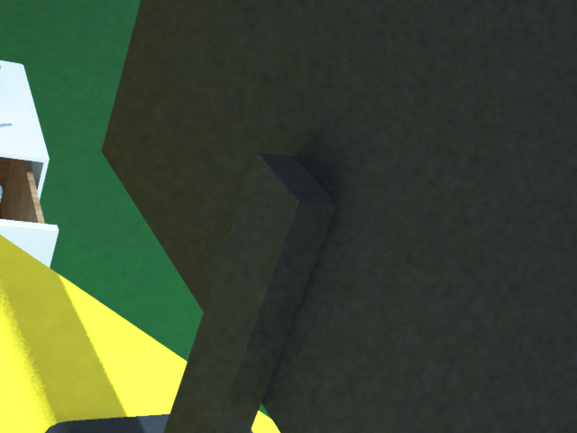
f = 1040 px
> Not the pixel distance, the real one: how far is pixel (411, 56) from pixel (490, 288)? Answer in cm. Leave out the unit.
12.9
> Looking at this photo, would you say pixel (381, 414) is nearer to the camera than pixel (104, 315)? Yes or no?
yes
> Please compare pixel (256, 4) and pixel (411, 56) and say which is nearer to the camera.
pixel (411, 56)
